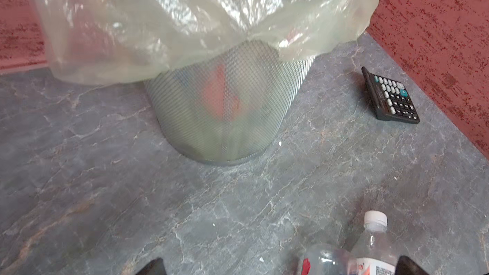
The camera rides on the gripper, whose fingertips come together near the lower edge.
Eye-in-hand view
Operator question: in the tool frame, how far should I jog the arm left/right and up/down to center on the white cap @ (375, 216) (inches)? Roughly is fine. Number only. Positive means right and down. 6, 7
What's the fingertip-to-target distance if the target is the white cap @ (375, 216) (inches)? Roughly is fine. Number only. 12
